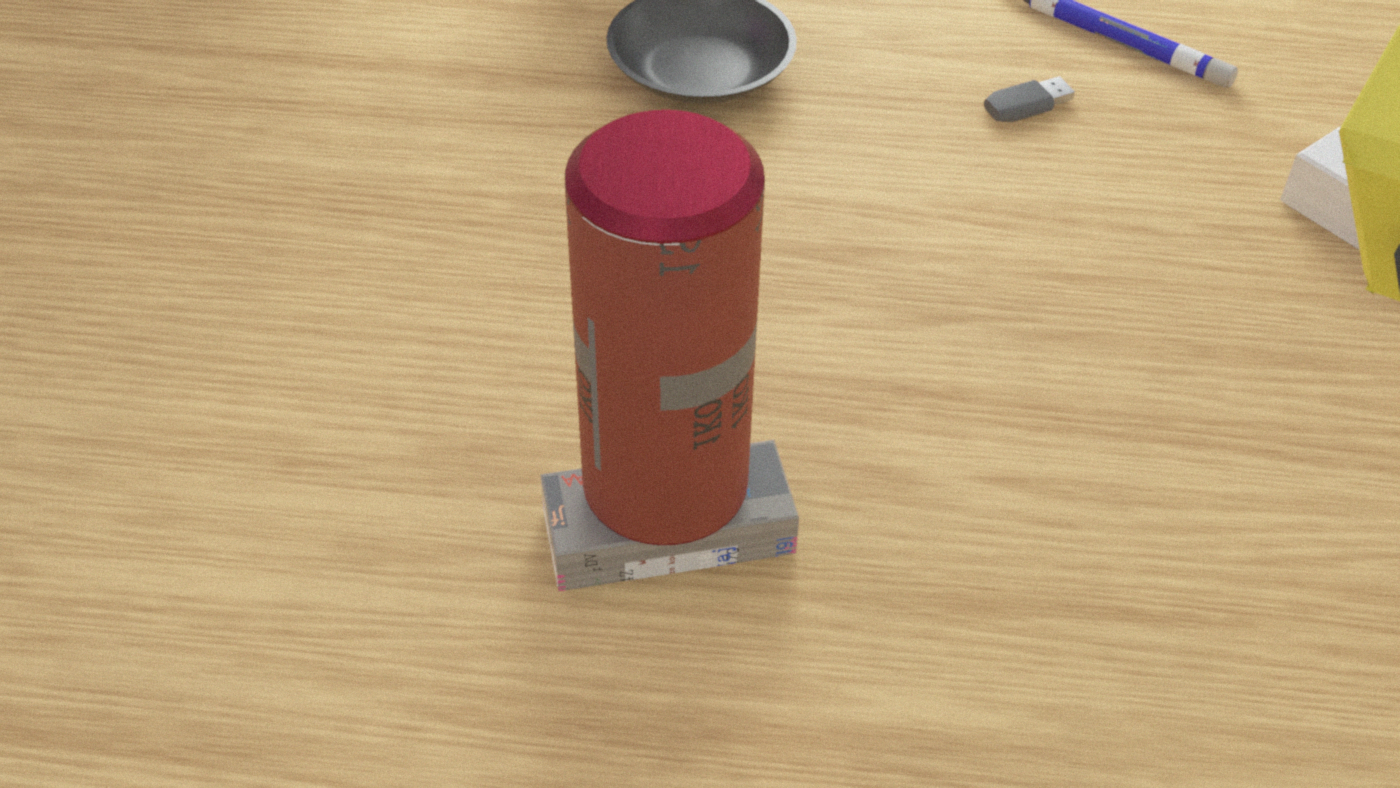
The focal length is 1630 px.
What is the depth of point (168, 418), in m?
0.571
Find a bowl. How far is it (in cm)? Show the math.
Position in the image: (701, 47)
Edge pixels: (609, 52), (794, 52)
Apparent size = 794 - 609 = 185 px
Real size ≈ 7.9 cm
Distance from the camera = focal length × real size / apparent size = 1630 × 7.9 / 185 = 69.6 cm
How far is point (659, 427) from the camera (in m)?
0.465
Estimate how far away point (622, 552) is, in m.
0.513
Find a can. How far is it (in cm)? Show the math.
Position in the image: (665, 320)
Edge pixels: (573, 328), (756, 328)
Apparent size = 756 - 573 = 183 px
Real size ≈ 5.1 cm
Distance from the camera = focal length × real size / apparent size = 1630 × 5.1 / 183 = 45.4 cm
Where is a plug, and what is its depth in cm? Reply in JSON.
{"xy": [1027, 99], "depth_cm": 69.0}
